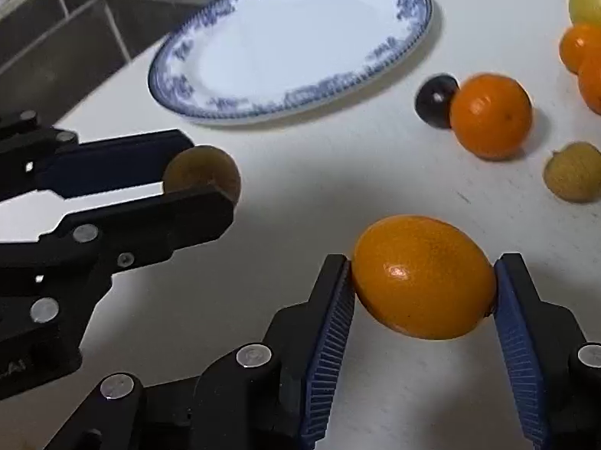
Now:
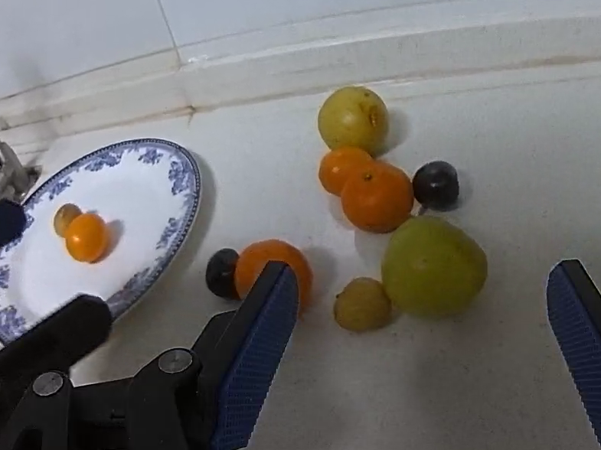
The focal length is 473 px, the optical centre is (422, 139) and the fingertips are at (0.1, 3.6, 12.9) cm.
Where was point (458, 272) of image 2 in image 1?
out of view
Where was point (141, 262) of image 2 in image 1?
[345, 66]
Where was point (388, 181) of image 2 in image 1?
out of view
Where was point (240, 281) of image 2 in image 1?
[457, 109]
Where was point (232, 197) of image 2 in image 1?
[458, 41]
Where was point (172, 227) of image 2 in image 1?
[389, 45]
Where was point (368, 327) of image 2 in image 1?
[572, 196]
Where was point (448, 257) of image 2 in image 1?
out of view
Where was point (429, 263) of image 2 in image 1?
out of view
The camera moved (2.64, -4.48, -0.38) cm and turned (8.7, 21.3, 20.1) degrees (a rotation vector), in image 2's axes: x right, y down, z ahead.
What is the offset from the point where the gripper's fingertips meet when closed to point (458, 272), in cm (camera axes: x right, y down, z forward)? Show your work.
In image 1: out of view, so can't triangulate
Depth ≈ 19.5 cm
Right of the camera = (x - centre x) × depth / focal length = (458 - 422) × 19.5 / 473 = 1.5 cm
Down from the camera = (y - centre y) × depth / focal length = (272 - 139) × 19.5 / 473 = 5.5 cm
From the fingertips = (right, down, depth) - fingertips = (1.5, 5.5, 19.5) - (0.1, 3.6, 12.9) = (1.4, 1.9, 6.6) cm
Between the fingers? no
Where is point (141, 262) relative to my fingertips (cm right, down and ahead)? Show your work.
In image 1: (345, 66)
Lens distortion: too large to triangulate
Depth ≈ 25.6 cm
Right of the camera ≈ -18.0 cm
Down from the camera ≈ 7.9 cm
From the fingertips = (right, down, depth) - fingertips = (-18.0, 7.9, 25.6) - (0.1, 3.6, 12.9) = (-18.1, 4.3, 12.7) cm
Between the fingers? no
